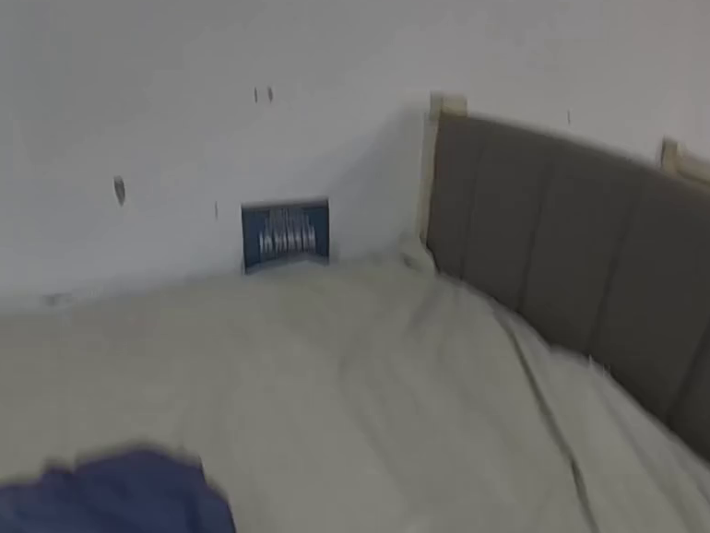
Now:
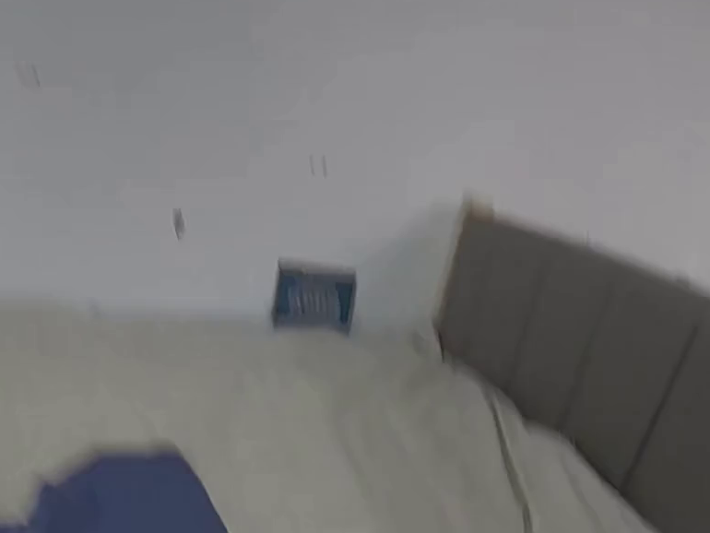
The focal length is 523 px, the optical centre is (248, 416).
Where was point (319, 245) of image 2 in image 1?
[281, 180]
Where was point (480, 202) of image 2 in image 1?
[451, 101]
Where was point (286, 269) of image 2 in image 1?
[250, 211]
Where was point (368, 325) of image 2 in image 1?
[348, 251]
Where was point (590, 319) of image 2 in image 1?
[609, 228]
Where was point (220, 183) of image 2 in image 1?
[157, 131]
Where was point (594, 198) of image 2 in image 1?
[568, 72]
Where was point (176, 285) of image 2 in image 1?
[134, 253]
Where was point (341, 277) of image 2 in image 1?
[311, 204]
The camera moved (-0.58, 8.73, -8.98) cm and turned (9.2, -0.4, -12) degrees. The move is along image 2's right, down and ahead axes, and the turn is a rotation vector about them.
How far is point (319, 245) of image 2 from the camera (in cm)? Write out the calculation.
Match in image 1: (281, 180)
Lens distortion: too large to triangulate
Depth ≈ 109.2 cm
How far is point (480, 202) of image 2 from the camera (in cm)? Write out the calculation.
Match in image 1: (451, 101)
Lens distortion: too large to triangulate
Depth ≈ 105.6 cm
